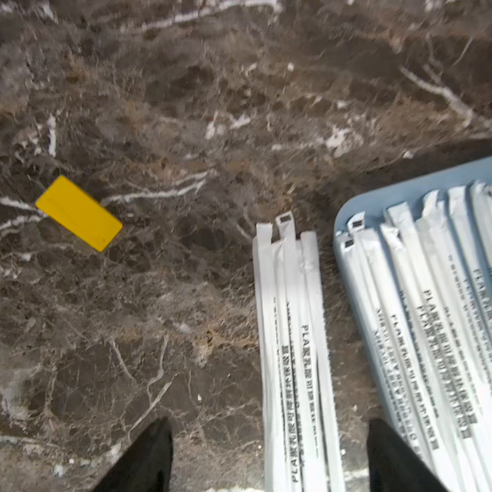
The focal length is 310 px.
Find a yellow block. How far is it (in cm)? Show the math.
Location: (63, 201)
Endpoints: (67, 228), (92, 198)
Span in the image = sqrt((92 - 67)**2 + (228 - 198)**2) = 39 px
Physical span ~ 3.0 cm
Distance = focal length * physical span / span in the image = 310 * 3.0 / 39 = 23.8 cm
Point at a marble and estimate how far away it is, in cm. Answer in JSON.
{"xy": [225, 110], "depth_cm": 28.9}
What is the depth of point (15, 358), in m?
0.249
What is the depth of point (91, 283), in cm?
26.0
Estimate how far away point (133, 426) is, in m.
0.236
